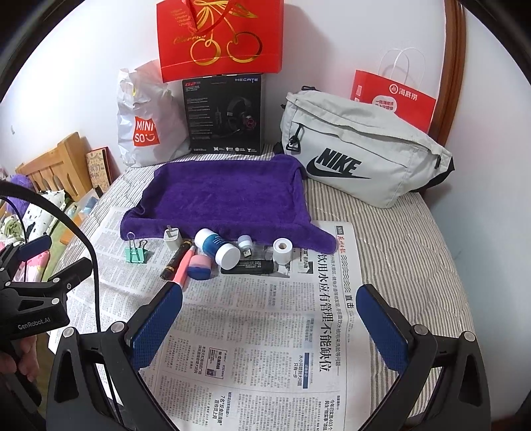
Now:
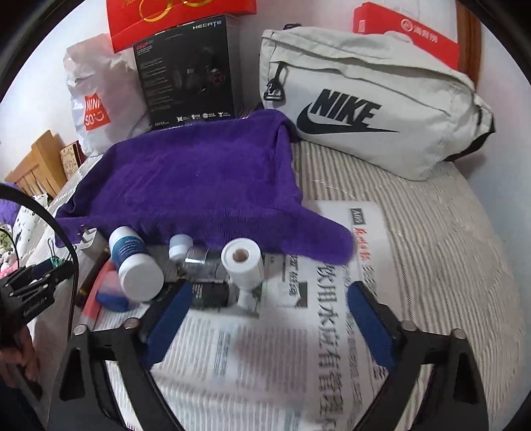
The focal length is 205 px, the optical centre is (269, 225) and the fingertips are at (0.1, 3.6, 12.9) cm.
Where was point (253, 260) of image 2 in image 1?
[289, 248]
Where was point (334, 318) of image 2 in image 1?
[326, 278]
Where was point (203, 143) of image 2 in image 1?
[241, 175]
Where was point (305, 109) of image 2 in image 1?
[313, 159]
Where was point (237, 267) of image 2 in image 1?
[281, 251]
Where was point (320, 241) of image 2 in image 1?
[319, 242]
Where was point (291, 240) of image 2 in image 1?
[305, 241]
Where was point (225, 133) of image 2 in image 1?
[257, 169]
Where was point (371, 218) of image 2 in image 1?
[347, 231]
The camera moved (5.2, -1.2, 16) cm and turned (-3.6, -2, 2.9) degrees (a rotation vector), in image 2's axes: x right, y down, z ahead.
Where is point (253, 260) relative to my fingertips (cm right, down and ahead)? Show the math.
In image 1: (289, 248)
Lens distortion: small
Without the rotation = (289, 248) rotated by (3.6, 2, -2.9) degrees = (297, 234)
Disparity in x = 297 - 253 = 44 px
Pixels from centre = 297 - 269 = 28 px
Depth = (focal length × move right - pixels from centre × move ahead) / disparity = (205 × 5.2 - 28 × 16) / 44 = (1066 - 448) / 44 = 618 / 44 = 14.0 cm
Right of the camera = (x - centre x) × depth / focal length = (253 - 269) × 14.0 / 205 = -1.1 cm
Down from the camera = (y - centre y) × depth / focal length = (260 - 225) × 14.0 / 205 = 2.4 cm
Offset = (right, down, depth) - fingertips = (-1.1, 2.4, 14.0) - (0.1, 3.6, 12.9) = (-1.2, -1.2, 1.1) cm
If I closed now, would that point be between the fingertips? maybe
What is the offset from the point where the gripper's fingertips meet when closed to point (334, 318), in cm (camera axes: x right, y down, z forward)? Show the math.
In image 1: (326, 278)
Lens distortion: too large to triangulate
Estimated depth ≈ 13.6 cm
Right of the camera ≈ 4.8 cm
Down from the camera ≈ 6.9 cm
Offset = (right, down, depth) - fingertips = (4.8, 6.9, 13.6) - (0.1, 3.6, 12.9) = (4.7, 3.3, 0.7) cm
If I closed now, would that point be between the fingertips? no
